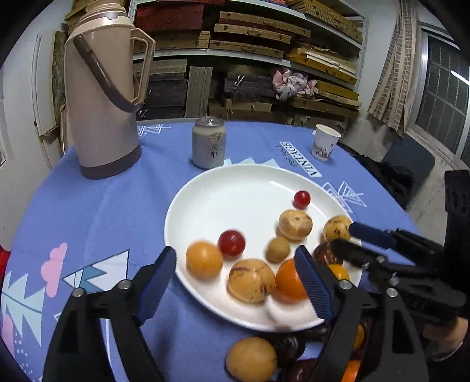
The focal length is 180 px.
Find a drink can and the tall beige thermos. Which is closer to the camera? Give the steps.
Drink can: at (208, 142), depth ~ 30.5 cm
Tall beige thermos: at (102, 97), depth ~ 20.2 cm
Comparison: 20.2 < 30.5
Closer to the camera: tall beige thermos
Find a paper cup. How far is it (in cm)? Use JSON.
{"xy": [325, 142], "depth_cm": 41.1}
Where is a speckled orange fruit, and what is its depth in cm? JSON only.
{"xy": [251, 280], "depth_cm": 14.7}
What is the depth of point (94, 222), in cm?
21.1
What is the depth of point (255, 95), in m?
1.16
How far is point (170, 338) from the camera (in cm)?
12.8
